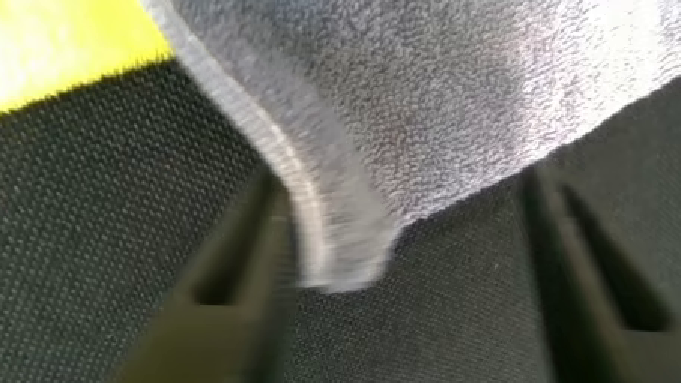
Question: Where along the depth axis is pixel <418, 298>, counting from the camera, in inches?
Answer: The depth is 5.6 inches.

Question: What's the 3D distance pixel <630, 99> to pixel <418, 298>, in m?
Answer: My estimate is 0.093 meters.

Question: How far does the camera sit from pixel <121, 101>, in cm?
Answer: About 9.9 centimeters.

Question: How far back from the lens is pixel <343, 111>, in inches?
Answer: It's roughly 4.5 inches from the lens.

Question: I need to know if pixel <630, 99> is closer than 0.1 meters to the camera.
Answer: No.

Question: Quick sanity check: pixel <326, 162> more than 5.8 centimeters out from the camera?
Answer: Yes.

